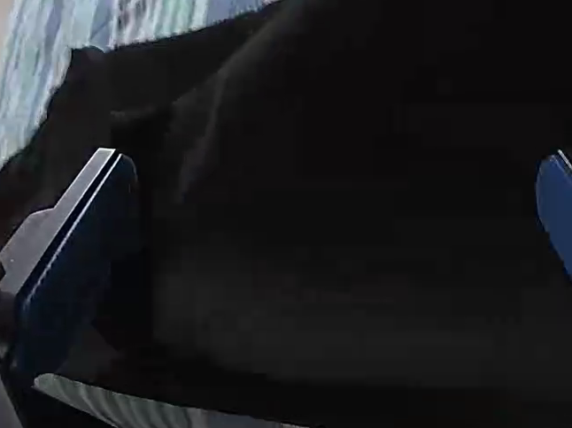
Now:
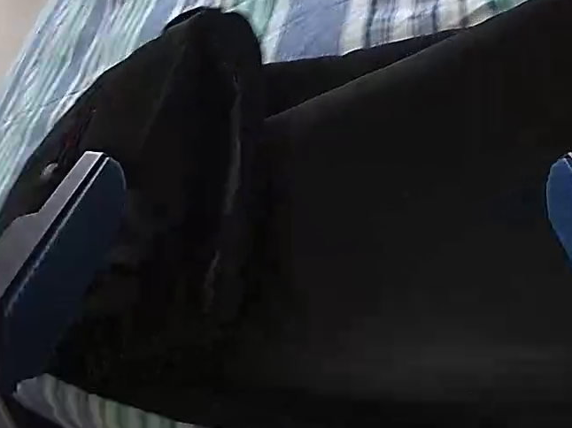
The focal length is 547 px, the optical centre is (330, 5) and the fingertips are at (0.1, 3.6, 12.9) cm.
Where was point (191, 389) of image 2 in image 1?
[195, 374]
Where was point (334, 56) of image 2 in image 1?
[256, 9]
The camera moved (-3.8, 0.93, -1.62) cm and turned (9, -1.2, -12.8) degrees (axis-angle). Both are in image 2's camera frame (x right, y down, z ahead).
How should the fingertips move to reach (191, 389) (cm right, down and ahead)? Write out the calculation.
Match in image 1: (195, 374)
Lens distortion: too large to triangulate
Depth by eye: about 17.8 cm
Right of the camera: about -5.7 cm
Down from the camera: about 15.8 cm
From the fingertips = (right, down, depth) - fingertips = (-5.7, 15.8, 17.8) - (0.1, 3.6, 12.9) = (-5.8, 12.2, 4.9) cm
Between the fingers? no
